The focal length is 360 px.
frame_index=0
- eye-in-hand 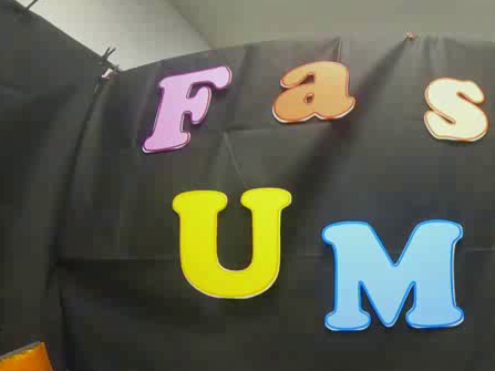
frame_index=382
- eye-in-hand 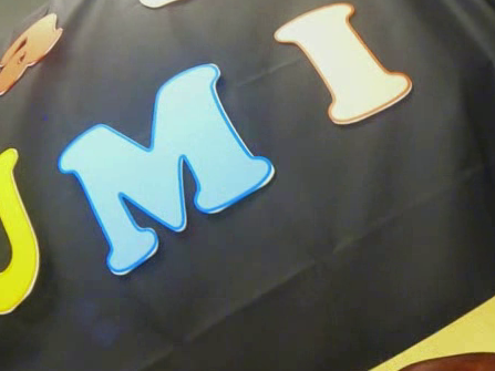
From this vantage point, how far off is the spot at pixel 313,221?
About 56.4 centimetres.
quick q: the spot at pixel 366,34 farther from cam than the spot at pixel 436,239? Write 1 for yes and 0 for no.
1
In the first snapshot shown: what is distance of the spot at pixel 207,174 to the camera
About 100.0 centimetres.
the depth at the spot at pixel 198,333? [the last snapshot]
About 56.9 centimetres.
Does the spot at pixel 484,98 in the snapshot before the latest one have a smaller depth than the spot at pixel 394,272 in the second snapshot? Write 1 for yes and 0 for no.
0
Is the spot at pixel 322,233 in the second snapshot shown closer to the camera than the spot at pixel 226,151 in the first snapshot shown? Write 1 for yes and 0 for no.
1
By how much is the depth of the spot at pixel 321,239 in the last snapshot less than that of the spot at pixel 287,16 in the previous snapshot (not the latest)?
157.1 centimetres.
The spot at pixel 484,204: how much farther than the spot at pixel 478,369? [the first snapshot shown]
About 14.0 centimetres.
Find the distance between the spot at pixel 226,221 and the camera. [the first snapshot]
About 93.3 centimetres.
